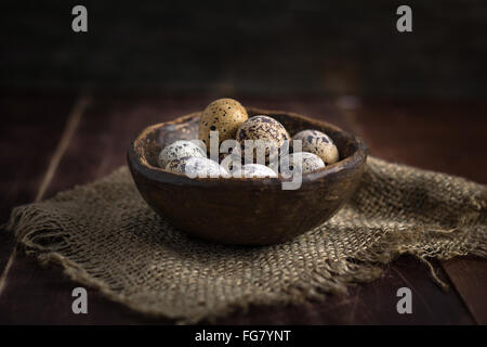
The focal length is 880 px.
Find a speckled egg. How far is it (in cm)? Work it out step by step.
Position in the image: (196, 167)
Opposite edges: (166, 165), (228, 174)
Span in pixels = sqrt((228 - 166)^2 + (174 - 165)^2) = 63 px
Actual span ≈ 3.2 cm
Distance from the camera = focal length * actual span / span in pixels = 880 * 3.2 / 63 = 44.7 cm
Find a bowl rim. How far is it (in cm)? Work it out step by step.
Position in the image: (183, 179)
Opposite edges: (129, 159), (367, 151)
Span in pixels = sqrt((367 - 129)^2 + (159 - 151)^2) = 238 px
Actual span ≈ 12.2 cm
Distance from the camera = focal length * actual span / span in pixels = 880 * 12.2 / 238 = 45.1 cm
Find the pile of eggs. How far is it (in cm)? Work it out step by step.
Position in the image: (242, 131)
Opposite edges: (160, 153), (333, 144)
Span in pixels = sqrt((333 - 160)^2 + (153 - 144)^2) = 173 px
Actual span ≈ 9.4 cm
Distance from the camera = focal length * actual span / span in pixels = 880 * 9.4 / 173 = 47.8 cm
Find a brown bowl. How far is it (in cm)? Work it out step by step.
Position in the image: (245, 195)
Opposite edges: (136, 184), (355, 187)
Span in pixels = sqrt((355 - 136)^2 + (187 - 184)^2) = 219 px
Actual span ≈ 11.0 cm
Distance from the camera = focal length * actual span / span in pixels = 880 * 11.0 / 219 = 44.2 cm
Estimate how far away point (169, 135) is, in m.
0.513
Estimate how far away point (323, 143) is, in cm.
48.0
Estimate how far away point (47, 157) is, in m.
0.622
